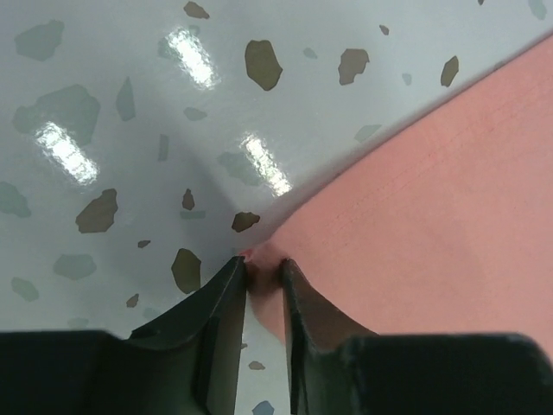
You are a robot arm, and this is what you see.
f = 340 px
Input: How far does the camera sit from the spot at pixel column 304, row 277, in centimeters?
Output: 12.1
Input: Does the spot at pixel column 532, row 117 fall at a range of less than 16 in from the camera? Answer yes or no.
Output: Yes.
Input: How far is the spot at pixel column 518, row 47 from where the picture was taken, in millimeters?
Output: 163
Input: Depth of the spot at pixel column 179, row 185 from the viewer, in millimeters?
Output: 136
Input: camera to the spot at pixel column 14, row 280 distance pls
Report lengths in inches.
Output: 5.1
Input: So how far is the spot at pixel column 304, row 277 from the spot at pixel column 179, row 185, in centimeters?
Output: 6.2
